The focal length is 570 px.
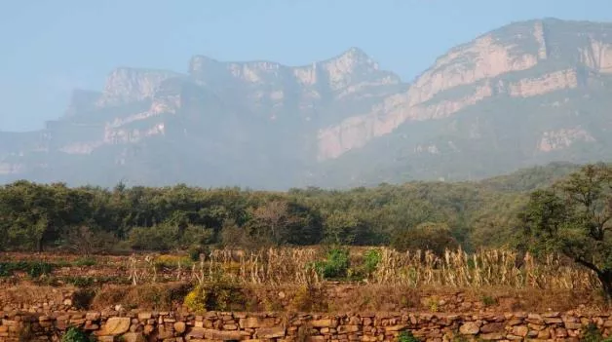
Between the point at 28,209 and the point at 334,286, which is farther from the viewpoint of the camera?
the point at 28,209

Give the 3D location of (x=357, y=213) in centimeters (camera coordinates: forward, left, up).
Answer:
(6300, -570, -478)

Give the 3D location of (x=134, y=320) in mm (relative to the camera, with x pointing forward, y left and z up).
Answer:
(12766, 3863, -3367)

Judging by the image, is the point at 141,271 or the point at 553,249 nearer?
the point at 553,249

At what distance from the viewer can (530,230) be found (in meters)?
16.2

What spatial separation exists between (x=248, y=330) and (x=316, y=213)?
48.1 metres

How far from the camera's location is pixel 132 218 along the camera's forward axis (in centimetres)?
5225

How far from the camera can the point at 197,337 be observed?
12625mm

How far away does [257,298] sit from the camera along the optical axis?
1614 cm

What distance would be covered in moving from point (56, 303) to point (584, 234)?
14.1 metres

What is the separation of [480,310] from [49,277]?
51.1 feet

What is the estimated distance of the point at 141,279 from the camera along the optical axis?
20.0m

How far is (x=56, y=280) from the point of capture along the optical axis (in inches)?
806

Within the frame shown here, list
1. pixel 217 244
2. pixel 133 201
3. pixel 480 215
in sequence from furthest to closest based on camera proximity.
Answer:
pixel 480 215 → pixel 133 201 → pixel 217 244

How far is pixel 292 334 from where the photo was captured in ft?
41.4

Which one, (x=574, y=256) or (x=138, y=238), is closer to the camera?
(x=574, y=256)

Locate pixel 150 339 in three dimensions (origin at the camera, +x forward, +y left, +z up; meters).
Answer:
(12.69, 3.49, -3.78)

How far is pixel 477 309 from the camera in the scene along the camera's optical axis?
1636cm

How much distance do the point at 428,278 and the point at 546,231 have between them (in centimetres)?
505

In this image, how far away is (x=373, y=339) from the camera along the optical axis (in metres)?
12.7

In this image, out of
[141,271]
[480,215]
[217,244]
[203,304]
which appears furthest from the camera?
[480,215]

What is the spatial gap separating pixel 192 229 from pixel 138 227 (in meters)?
4.48

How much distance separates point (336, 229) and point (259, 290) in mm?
40766
